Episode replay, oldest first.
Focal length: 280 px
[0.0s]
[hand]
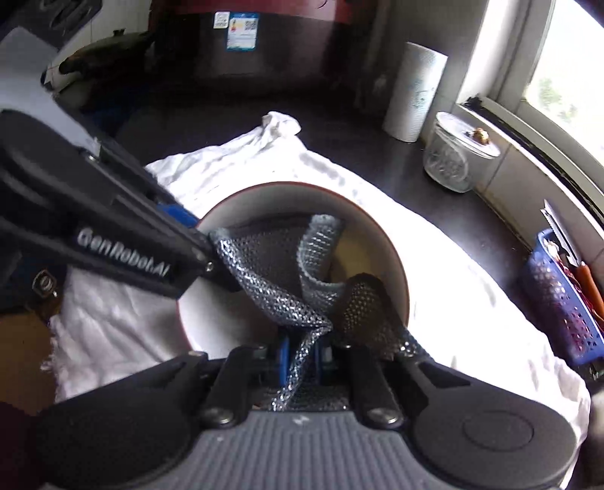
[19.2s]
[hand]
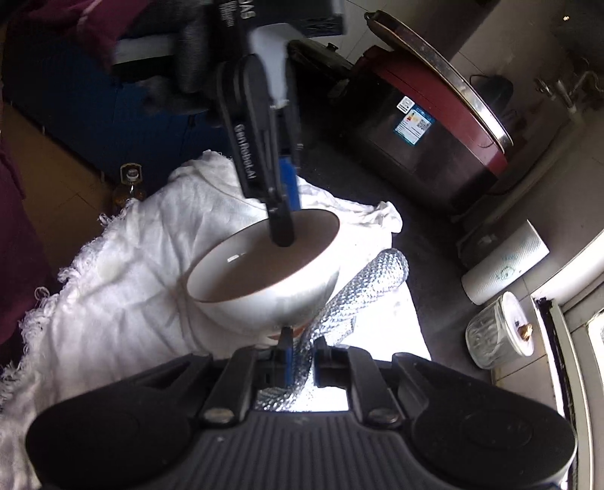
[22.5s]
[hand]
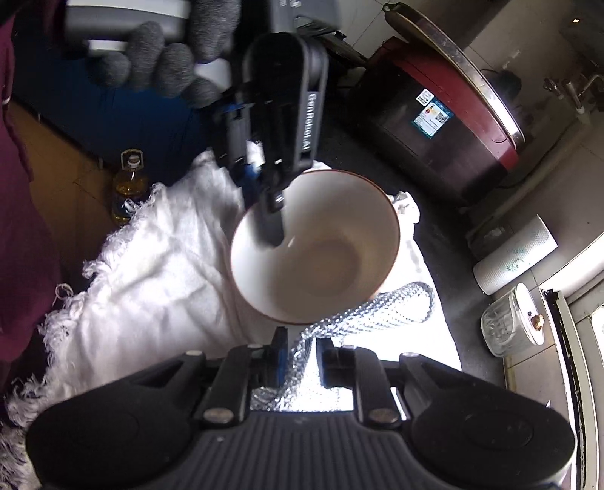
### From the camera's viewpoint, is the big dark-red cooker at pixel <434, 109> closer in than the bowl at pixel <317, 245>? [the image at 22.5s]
no

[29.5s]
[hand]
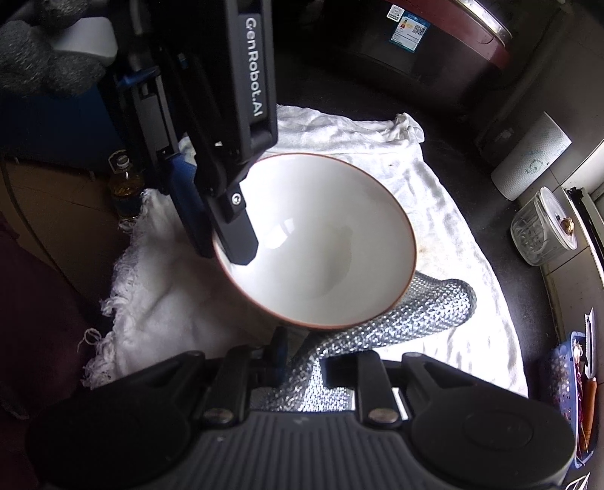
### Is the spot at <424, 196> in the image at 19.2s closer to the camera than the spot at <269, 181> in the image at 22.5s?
no

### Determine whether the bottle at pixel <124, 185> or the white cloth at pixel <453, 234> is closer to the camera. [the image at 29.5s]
the white cloth

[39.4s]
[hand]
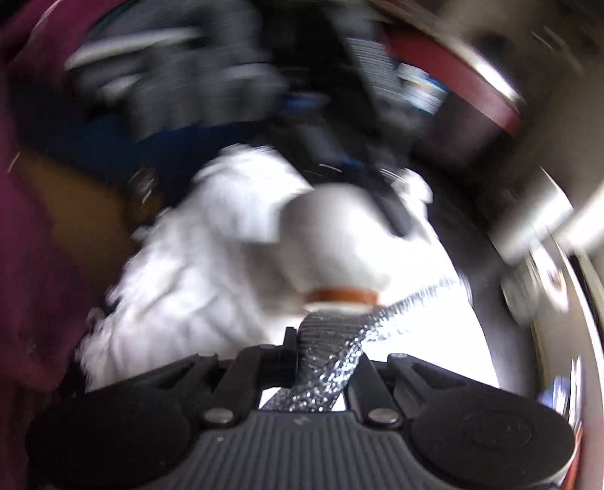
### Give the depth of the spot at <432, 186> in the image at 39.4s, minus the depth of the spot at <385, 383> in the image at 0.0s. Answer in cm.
41.1 cm

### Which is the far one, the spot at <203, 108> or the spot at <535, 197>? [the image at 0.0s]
the spot at <203, 108>

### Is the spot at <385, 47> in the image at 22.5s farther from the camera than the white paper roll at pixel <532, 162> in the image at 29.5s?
yes

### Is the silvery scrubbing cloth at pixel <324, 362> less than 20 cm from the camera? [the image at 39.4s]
yes

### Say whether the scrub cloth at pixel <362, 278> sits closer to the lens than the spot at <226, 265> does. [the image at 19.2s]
yes

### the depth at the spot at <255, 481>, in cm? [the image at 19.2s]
3.7 cm

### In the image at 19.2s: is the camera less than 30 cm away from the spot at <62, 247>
no

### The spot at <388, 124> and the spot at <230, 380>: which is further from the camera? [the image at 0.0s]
the spot at <388, 124>

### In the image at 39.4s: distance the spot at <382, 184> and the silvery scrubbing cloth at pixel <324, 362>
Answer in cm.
9.9 cm

